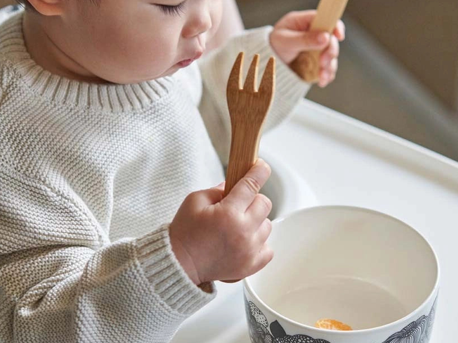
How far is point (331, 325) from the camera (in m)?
0.620
